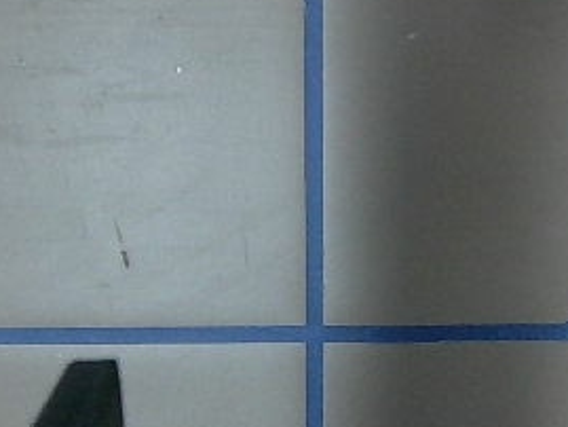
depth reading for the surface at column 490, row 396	55.4 cm
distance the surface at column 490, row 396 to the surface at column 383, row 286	8.9 cm
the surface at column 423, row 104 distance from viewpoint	50.8 cm
